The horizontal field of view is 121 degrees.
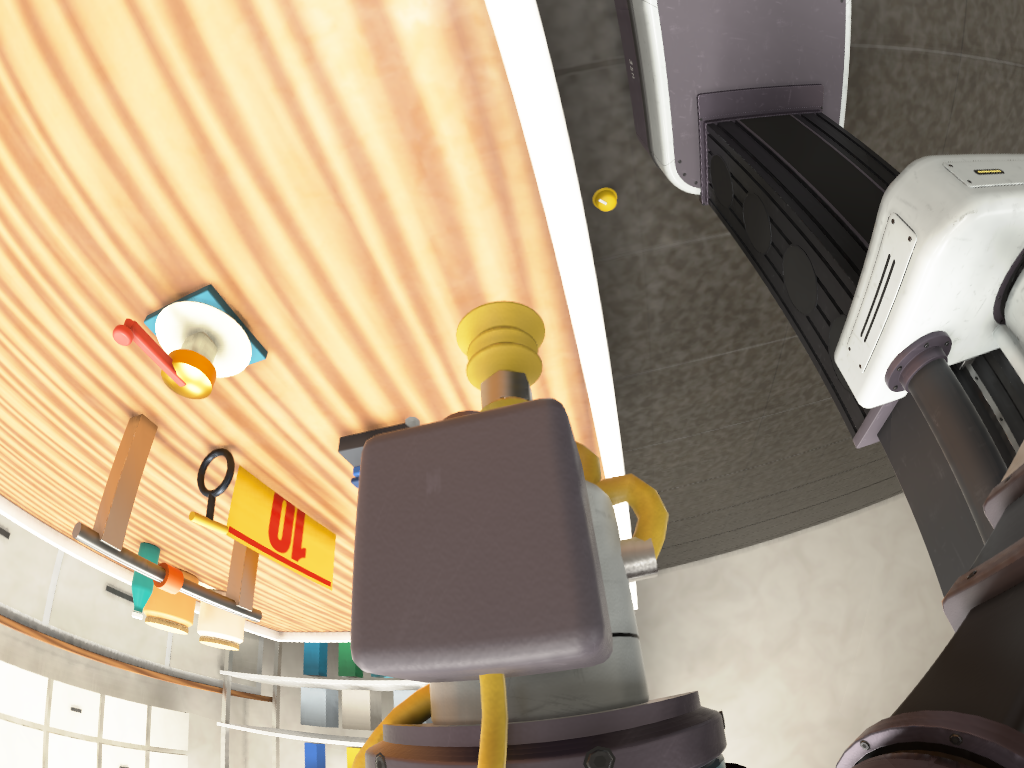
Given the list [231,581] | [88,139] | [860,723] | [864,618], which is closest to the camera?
[88,139]

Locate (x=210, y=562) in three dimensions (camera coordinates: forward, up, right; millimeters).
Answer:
(1050, -473, -799)

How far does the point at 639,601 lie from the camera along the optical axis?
4097 mm

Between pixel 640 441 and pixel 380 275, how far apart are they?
203.0 centimetres

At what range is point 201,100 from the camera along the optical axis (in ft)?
0.905

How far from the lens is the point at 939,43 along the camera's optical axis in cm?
77.6

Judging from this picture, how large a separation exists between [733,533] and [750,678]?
1.386 m

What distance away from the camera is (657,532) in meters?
0.088

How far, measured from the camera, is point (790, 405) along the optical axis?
218.8 centimetres

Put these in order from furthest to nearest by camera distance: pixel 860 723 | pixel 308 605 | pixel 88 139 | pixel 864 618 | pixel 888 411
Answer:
pixel 864 618, pixel 860 723, pixel 308 605, pixel 888 411, pixel 88 139

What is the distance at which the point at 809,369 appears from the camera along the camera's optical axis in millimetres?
1965

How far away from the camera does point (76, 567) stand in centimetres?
206.1

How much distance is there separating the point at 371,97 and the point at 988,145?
2.120 metres

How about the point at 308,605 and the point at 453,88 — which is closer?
the point at 453,88

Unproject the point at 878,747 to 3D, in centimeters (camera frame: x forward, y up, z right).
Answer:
(7.0, -8.9, 9.0)

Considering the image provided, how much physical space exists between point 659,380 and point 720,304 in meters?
0.437

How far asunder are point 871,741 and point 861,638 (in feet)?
16.266

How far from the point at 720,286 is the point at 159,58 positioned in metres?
1.636

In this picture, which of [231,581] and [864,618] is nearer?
[231,581]

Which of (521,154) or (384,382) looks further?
(384,382)

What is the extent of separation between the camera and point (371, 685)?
9.199 ft

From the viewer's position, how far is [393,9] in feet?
0.835

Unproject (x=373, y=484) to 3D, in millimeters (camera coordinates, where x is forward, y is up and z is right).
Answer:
(65, -14, -19)
